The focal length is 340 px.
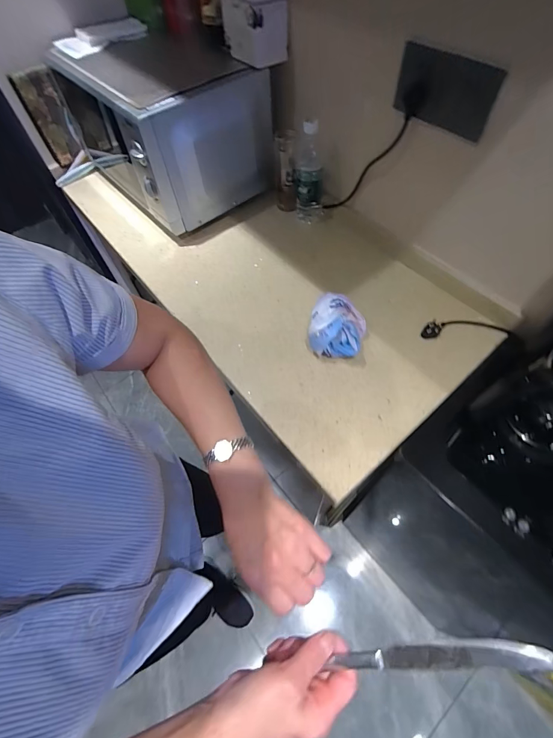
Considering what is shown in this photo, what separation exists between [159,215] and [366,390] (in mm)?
647

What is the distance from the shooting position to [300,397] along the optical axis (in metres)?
0.623

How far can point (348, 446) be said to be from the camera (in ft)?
1.857

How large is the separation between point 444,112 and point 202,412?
0.599 m

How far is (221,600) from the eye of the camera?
1089 mm

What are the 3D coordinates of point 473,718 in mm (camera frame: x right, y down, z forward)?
(547, 966, 970)

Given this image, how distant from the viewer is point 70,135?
97.8 centimetres

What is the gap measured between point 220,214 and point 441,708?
57.65 inches

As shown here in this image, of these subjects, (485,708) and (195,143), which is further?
(485,708)

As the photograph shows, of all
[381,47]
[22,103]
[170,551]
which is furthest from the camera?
[22,103]

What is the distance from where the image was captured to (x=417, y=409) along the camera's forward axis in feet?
1.959

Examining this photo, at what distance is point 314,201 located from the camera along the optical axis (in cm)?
83.0

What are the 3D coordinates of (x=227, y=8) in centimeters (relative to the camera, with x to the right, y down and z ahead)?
(-9.9, -72.6, 67.2)

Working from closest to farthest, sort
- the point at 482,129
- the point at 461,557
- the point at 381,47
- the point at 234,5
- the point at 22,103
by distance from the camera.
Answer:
the point at 482,129, the point at 381,47, the point at 234,5, the point at 22,103, the point at 461,557

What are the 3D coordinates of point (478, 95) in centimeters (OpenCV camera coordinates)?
(29.7, -40.1, 48.6)

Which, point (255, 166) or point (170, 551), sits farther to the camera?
point (255, 166)

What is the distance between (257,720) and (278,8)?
1.000 metres

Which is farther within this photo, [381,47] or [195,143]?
[195,143]

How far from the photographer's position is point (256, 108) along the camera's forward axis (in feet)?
2.345

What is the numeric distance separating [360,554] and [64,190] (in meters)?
1.495

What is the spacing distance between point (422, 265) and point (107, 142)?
1.007 m

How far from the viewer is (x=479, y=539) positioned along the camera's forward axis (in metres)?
1.115

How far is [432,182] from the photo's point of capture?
64.3 cm
